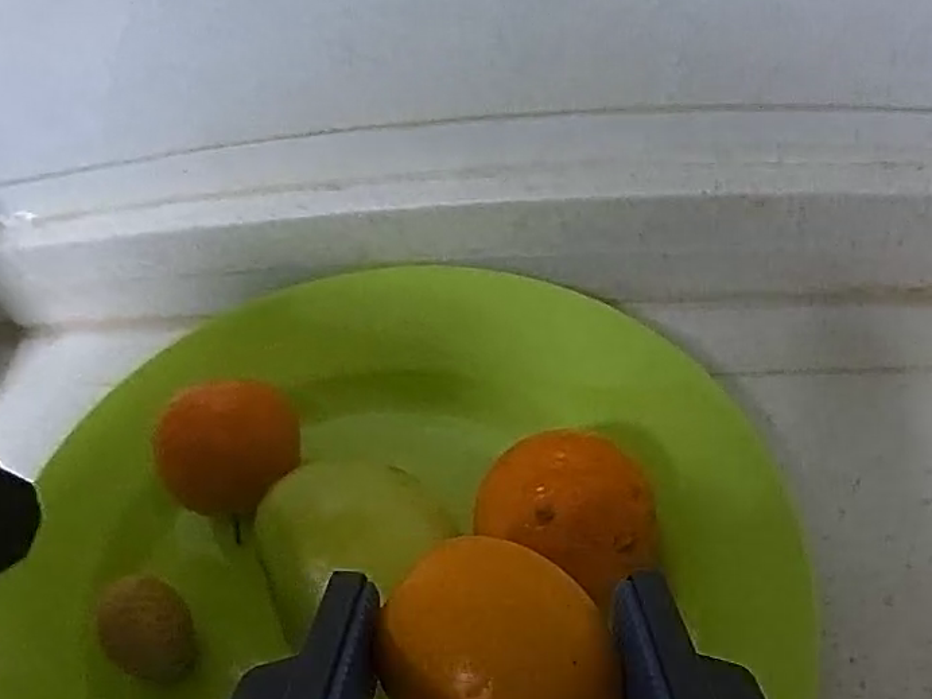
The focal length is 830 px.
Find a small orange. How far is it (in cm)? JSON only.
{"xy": [225, 438], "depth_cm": 20.7}
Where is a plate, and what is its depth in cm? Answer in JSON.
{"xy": [427, 371], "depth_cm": 24.4}
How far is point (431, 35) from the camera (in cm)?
21.4
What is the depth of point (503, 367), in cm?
23.9
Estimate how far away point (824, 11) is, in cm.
19.4
